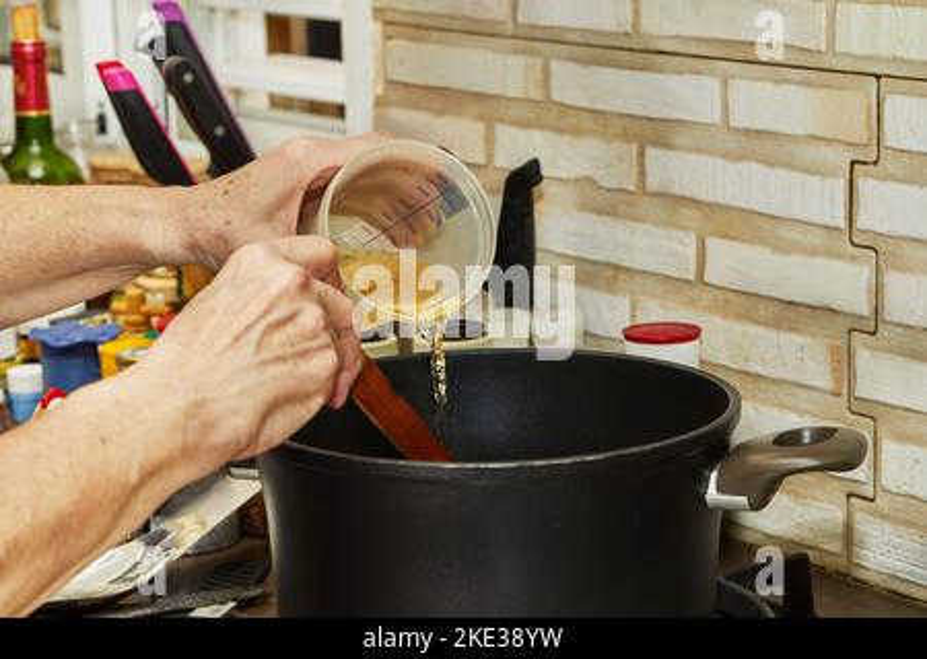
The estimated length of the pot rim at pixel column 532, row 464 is 0.25 m.
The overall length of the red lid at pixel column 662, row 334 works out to 0.05 m.
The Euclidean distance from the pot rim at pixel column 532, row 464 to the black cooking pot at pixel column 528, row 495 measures 0.02 m.
